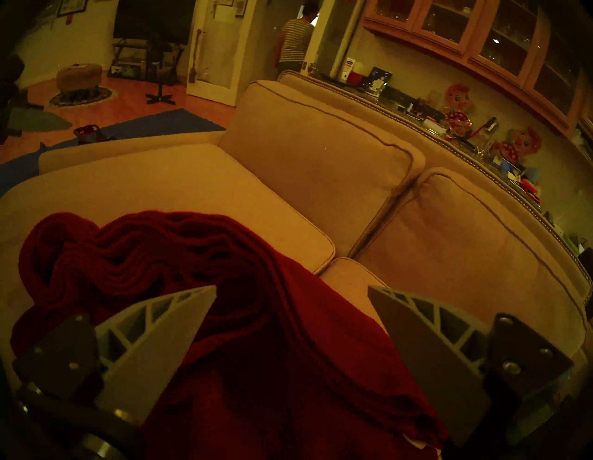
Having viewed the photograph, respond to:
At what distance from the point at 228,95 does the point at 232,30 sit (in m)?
0.884

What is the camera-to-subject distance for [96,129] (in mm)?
1286

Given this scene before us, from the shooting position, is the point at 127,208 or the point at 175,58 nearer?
the point at 127,208

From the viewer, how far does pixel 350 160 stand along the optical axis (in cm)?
55.6

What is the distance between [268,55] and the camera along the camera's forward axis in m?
3.053

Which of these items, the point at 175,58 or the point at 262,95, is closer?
the point at 262,95

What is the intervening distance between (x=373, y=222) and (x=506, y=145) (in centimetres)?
169.8

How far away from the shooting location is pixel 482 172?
571 mm

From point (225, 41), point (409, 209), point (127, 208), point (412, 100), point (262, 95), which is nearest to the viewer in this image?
point (127, 208)

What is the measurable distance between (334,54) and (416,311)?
2493 millimetres

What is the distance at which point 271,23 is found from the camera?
2698mm

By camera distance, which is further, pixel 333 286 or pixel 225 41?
pixel 225 41

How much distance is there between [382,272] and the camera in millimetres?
532

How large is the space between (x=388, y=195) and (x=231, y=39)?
346.7 centimetres

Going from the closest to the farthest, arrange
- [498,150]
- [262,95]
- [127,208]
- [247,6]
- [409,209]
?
1. [127,208]
2. [409,209]
3. [262,95]
4. [498,150]
5. [247,6]

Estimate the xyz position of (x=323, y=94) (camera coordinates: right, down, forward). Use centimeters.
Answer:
(11.4, -48.1, 77.6)

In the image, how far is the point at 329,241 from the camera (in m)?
0.541

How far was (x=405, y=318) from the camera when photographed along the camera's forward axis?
0.270ft

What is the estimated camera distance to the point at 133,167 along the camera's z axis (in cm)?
51.3

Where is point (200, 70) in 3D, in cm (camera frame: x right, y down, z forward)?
(-138.4, -238.0, 309.3)

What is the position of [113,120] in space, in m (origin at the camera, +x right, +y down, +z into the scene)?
(-1.836, -1.104, 2.003)

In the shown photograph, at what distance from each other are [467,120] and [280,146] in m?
1.749

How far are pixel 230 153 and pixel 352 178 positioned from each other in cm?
42.8
